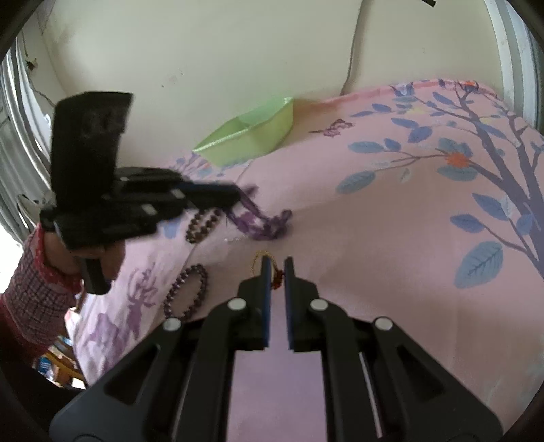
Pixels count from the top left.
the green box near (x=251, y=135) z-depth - 0.293 m.
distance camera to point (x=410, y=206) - 0.138 m.
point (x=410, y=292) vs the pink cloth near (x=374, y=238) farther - The pink cloth near (x=374, y=238).
